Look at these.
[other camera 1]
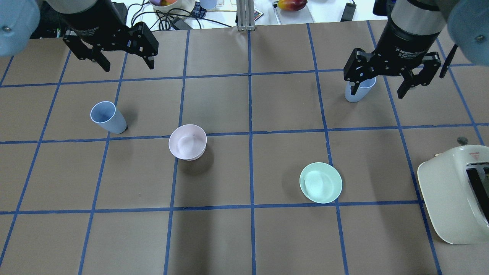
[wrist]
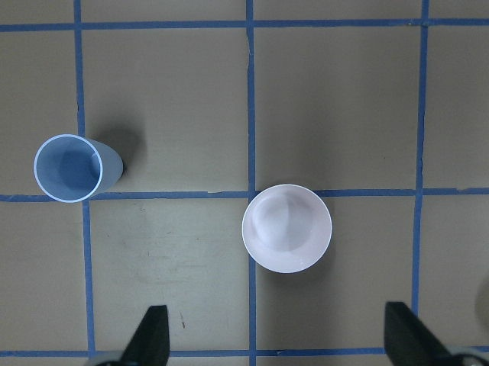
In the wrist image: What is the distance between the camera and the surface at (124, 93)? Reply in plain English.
The camera sees the surface at (124, 93) at a depth of 49.6 cm.
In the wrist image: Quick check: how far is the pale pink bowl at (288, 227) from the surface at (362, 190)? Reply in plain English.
Taking depth into account, the pale pink bowl at (288, 227) and the surface at (362, 190) are 11.8 cm apart.
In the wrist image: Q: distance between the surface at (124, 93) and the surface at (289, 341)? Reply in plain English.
From the surface at (124, 93) to the surface at (289, 341) it is 43.2 cm.
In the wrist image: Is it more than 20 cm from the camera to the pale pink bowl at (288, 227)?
Yes.
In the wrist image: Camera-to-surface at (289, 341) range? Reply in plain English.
The distance between the lens and the surface at (289, 341) is 52.4 cm.
